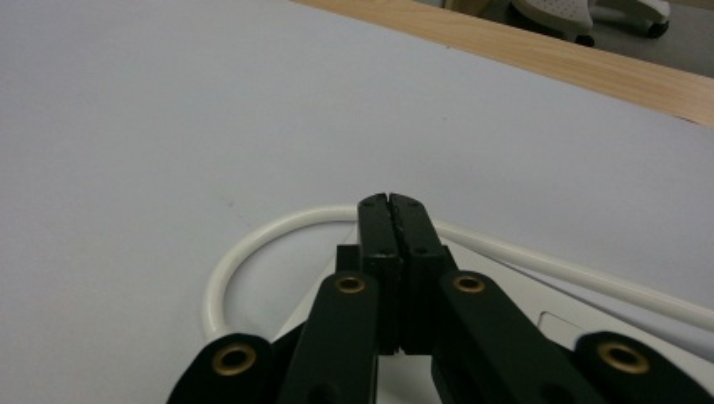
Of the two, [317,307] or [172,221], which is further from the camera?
[172,221]

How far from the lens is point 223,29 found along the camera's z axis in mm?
261

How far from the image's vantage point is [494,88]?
214 millimetres

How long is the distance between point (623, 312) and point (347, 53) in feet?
0.665

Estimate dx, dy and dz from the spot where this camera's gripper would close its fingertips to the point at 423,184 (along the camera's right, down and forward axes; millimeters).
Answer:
(22, -14, 55)

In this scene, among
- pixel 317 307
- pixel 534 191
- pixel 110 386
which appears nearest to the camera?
pixel 317 307

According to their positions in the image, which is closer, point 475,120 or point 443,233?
point 443,233

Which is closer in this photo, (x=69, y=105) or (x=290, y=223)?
(x=290, y=223)

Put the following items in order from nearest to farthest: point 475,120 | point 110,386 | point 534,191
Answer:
point 110,386 → point 534,191 → point 475,120

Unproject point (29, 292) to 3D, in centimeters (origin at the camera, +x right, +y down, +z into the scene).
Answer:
(-12.0, 3.3, 13.4)

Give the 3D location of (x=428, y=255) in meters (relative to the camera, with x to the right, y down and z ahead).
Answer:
(0.015, 0.011, 0.075)

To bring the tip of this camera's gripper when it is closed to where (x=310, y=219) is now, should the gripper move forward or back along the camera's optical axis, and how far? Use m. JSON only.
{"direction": "forward", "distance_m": 0.035}

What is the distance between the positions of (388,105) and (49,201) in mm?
169

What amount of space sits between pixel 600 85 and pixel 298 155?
21.8 cm

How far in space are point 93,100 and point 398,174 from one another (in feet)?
0.591

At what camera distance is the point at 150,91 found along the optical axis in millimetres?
214

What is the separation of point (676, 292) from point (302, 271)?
0.138 m

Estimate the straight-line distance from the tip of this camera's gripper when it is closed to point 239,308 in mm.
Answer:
61

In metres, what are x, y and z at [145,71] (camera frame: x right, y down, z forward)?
(-0.132, -0.081, 0.227)

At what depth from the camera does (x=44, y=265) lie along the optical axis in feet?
0.462

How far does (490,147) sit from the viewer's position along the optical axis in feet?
0.599

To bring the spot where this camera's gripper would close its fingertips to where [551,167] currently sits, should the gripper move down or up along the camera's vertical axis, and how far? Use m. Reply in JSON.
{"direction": "up", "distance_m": 0.023}

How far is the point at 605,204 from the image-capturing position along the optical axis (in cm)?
16.0

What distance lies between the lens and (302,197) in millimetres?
162

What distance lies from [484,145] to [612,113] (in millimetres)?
81

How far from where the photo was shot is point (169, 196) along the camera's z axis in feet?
0.535

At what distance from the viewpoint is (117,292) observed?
13.4 cm
